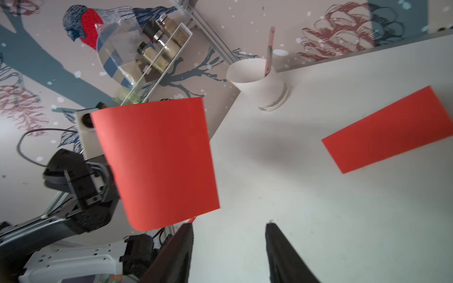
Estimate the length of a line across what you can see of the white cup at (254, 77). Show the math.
True size ≈ 19.8 cm
Opposite edges: (237, 61), (282, 102)
Size in the image = √((282 − 237)² + (102 − 61)²) = 61 px
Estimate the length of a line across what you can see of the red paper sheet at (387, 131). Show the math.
True size ≈ 7.3 cm
Opposite edges: (377, 111), (398, 154)
Size in the image = √((398 − 377)² + (154 − 111)²) = 48 px
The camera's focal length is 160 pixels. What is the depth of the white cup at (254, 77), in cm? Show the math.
Distance = focal length × true size / size in the image = 160 × 19.8 / 61 = 51.9 cm
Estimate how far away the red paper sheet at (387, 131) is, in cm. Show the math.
Distance = focal length × true size / size in the image = 160 × 7.3 / 48 = 24.3 cm
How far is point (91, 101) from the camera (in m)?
0.615
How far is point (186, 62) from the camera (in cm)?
74.6
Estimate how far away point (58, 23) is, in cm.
54.0
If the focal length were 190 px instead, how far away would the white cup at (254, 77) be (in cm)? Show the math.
Distance = focal length × true size / size in the image = 190 × 19.8 / 61 = 61.7 cm
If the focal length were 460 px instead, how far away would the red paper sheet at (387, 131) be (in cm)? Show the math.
Distance = focal length × true size / size in the image = 460 × 7.3 / 48 = 70.0 cm
